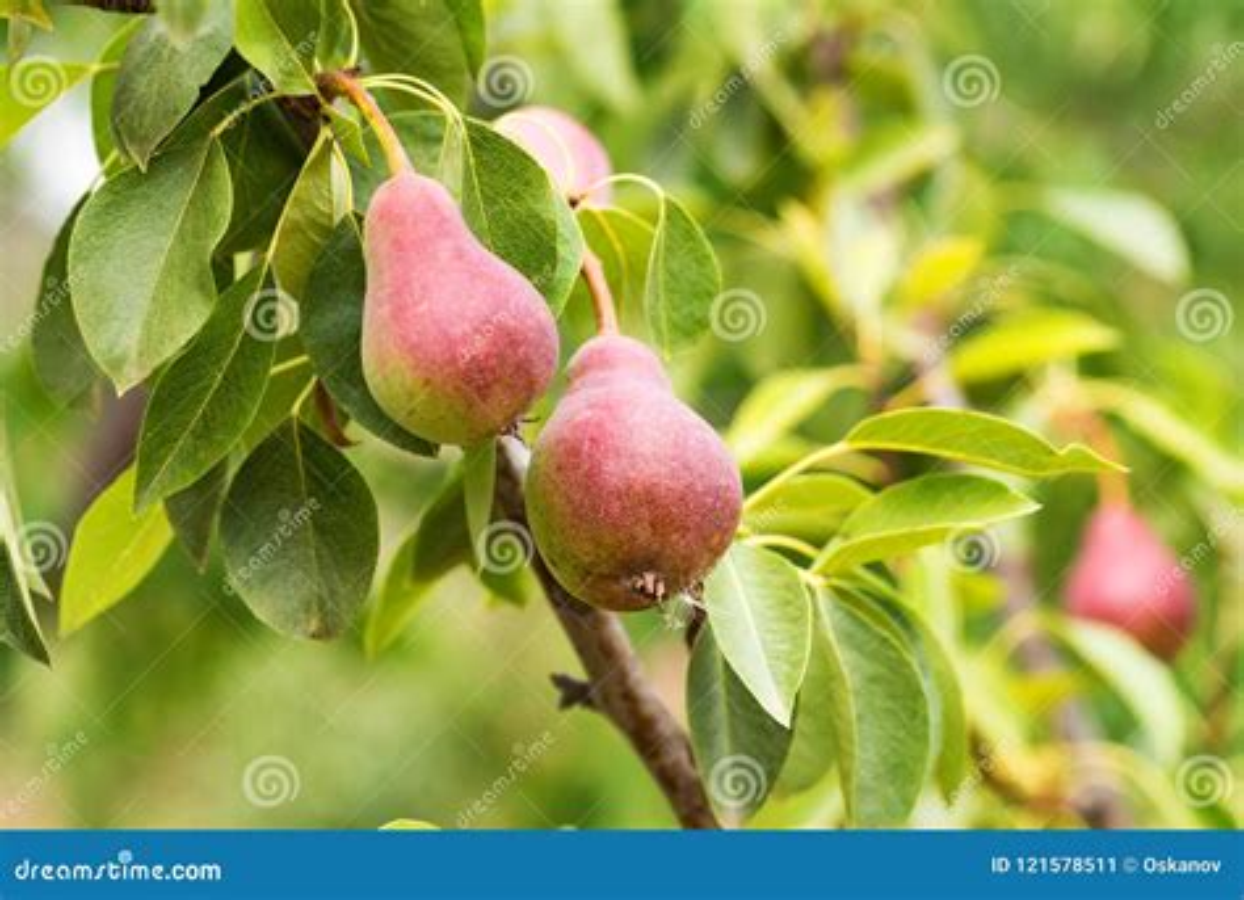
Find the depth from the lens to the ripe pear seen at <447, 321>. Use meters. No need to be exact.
0.90 meters
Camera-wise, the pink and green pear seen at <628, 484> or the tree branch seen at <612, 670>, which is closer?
the pink and green pear
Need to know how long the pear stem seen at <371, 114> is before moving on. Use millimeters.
37 millimeters
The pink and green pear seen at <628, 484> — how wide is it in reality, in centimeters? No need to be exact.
6 centimeters
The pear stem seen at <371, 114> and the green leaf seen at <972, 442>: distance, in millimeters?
235 millimeters
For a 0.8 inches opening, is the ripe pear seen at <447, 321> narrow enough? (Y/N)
N
